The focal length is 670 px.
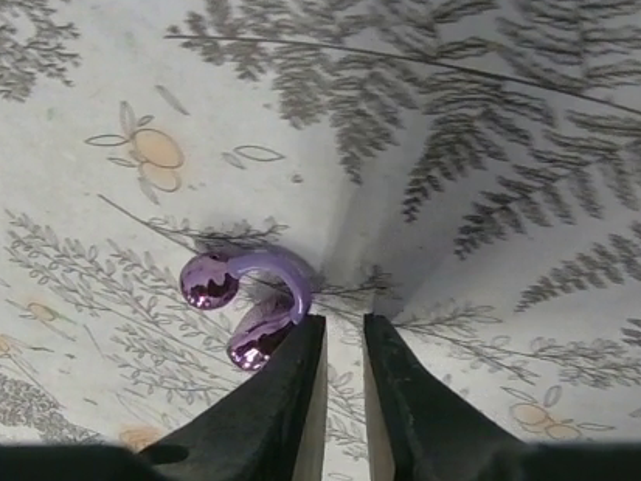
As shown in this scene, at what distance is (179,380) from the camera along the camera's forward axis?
207 mm

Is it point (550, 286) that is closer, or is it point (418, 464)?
point (418, 464)

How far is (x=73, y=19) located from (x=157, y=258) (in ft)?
0.203

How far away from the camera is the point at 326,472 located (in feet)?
0.736

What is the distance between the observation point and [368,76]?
0.105 metres

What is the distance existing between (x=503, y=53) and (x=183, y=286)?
91 mm

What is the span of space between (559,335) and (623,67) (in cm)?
6.3

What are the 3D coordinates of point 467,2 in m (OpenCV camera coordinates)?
(0.020, -0.033, 0.091)

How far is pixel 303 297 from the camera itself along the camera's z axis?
147 mm

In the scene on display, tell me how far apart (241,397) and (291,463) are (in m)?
0.018

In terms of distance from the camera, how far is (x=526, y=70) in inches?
3.77

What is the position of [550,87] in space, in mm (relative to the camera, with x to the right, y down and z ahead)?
(34, -22, 96)

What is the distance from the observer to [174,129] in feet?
0.418

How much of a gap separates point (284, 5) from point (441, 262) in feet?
0.189

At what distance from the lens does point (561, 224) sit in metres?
0.114

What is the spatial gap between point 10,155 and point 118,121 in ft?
0.116

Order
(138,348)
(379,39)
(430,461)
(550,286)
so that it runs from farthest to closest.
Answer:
(138,348) > (550,286) > (379,39) > (430,461)

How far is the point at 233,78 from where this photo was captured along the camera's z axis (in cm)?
11.4

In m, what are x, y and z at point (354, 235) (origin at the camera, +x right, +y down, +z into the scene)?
(0.007, -0.001, 0.133)

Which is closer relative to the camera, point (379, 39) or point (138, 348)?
point (379, 39)

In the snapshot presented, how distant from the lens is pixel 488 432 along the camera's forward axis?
7.9 centimetres

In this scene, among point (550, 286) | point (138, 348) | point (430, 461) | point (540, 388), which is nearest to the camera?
point (430, 461)

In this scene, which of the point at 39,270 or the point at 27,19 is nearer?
the point at 27,19
